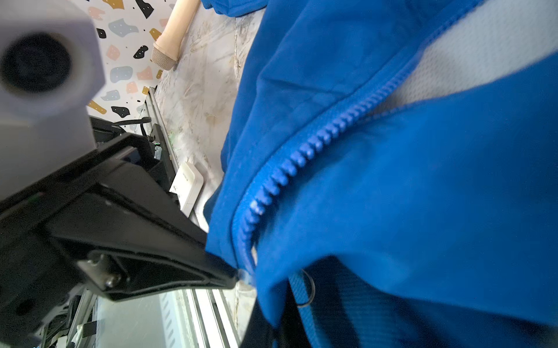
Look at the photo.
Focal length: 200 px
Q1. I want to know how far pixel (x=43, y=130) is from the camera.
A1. Its depth is about 3.1 inches.

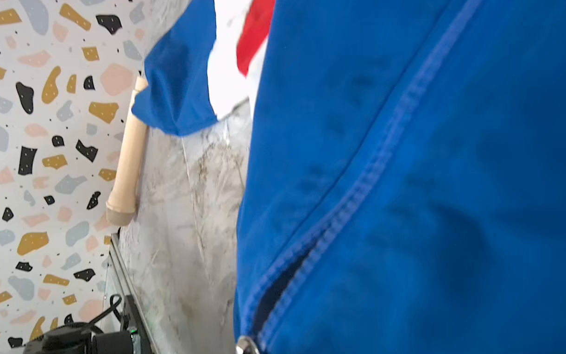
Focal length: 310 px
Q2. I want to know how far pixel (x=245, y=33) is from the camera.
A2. Its depth is about 10.3 inches.

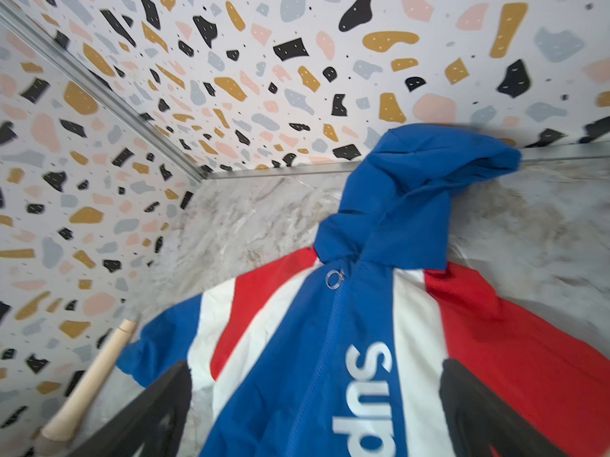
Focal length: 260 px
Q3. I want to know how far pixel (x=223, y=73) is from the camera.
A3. Its depth is about 18.0 inches.

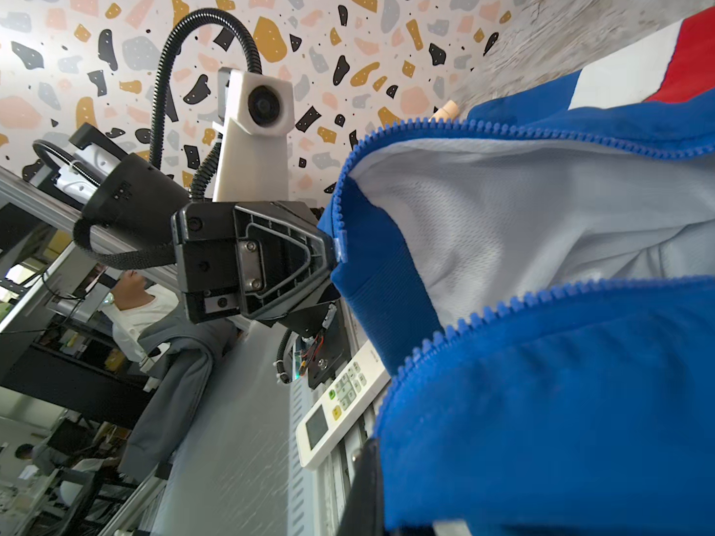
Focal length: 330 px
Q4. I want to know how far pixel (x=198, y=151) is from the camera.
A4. Its depth is about 26.6 inches.

